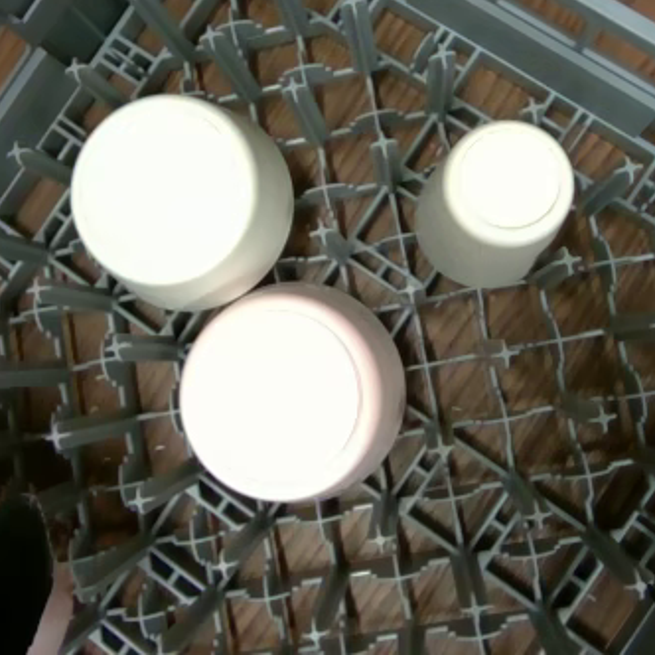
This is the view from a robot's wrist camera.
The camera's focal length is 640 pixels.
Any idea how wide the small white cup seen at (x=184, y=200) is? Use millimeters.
112 millimeters
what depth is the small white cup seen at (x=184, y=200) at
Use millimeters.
318 millimeters
